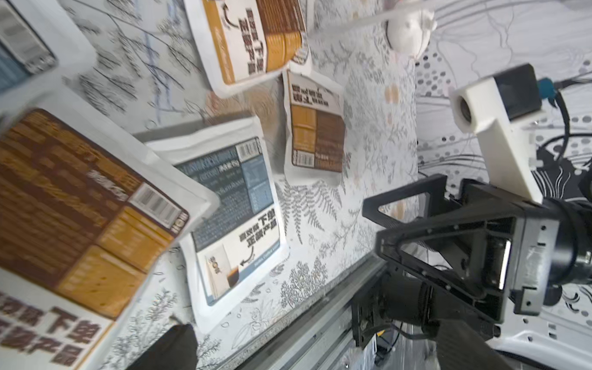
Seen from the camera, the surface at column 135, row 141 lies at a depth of 15.3 cm.
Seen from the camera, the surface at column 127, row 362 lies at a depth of 17.7 cm.
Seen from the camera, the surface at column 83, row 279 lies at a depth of 12.8 cm.
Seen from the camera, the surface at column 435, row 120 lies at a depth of 68.5 cm.
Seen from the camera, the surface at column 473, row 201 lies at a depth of 21.1 cm.
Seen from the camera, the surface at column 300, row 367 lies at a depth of 30.4 cm.
